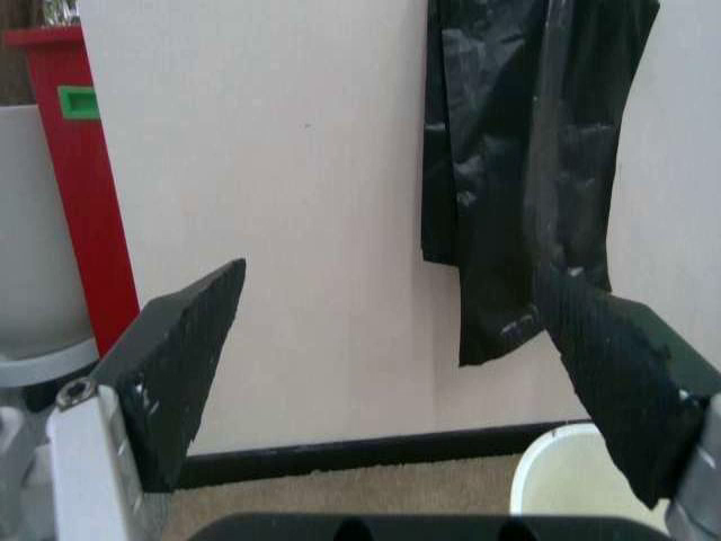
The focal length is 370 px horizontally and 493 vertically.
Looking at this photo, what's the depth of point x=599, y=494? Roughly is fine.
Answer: 43 cm
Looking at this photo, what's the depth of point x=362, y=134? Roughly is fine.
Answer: 52 cm
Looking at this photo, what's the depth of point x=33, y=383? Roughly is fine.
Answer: 82 cm
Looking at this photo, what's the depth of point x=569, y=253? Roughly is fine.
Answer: 59 cm
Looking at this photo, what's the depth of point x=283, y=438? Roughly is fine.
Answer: 68 cm
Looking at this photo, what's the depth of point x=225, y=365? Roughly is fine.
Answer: 62 cm
